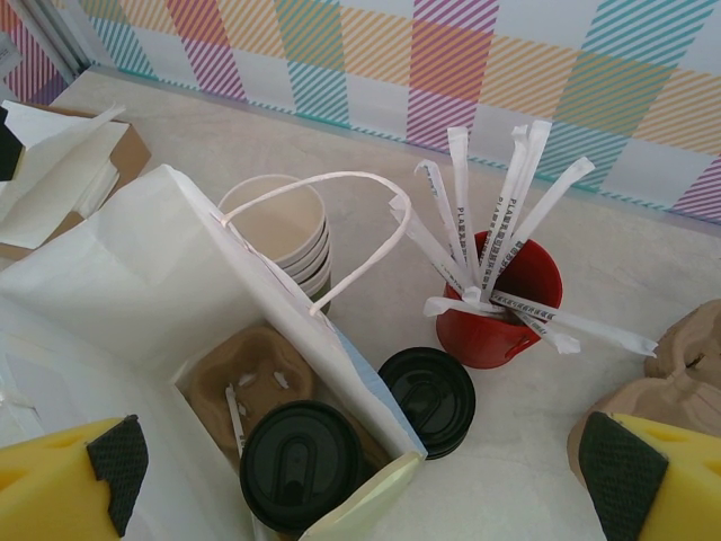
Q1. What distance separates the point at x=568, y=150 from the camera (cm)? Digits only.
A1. 54.0

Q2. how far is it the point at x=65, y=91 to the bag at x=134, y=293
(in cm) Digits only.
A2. 61.2

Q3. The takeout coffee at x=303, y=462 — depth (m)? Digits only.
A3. 0.305

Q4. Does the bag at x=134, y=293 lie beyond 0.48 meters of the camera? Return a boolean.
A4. False

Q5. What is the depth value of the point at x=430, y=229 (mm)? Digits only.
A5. 542

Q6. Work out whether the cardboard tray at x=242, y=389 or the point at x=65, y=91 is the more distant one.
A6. point at x=65, y=91

